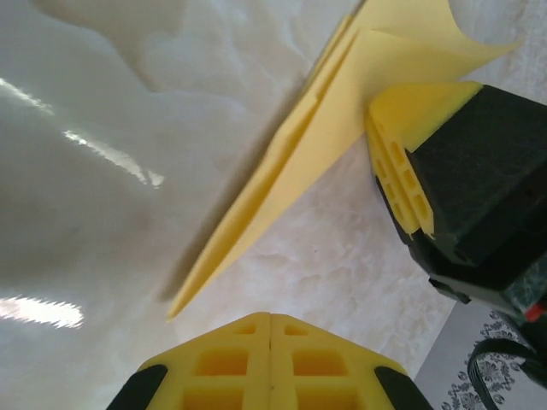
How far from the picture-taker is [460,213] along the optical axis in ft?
0.361

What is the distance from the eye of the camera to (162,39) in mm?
84

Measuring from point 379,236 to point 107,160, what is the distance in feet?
0.589

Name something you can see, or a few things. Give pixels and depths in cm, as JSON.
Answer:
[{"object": "paper", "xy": [291, 163], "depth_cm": 13.4}]

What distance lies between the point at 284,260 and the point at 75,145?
10.1 centimetres

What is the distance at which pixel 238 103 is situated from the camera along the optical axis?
0.108m

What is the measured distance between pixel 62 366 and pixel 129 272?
33 millimetres

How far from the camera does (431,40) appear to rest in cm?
17.3

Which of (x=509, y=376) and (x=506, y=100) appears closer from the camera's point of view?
(x=506, y=100)

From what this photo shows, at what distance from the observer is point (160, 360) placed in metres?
0.065

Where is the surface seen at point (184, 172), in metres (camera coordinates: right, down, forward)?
(-0.026, -0.011, 0.103)

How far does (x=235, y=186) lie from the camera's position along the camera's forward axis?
4.69 inches

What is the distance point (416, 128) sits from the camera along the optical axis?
0.384ft

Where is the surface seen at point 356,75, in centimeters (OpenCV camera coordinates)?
(3.8, -5.6, 14.1)

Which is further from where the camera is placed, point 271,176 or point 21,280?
point 271,176

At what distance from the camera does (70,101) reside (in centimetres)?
7.6

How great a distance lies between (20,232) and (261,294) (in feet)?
0.326

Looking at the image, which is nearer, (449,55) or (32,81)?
(32,81)
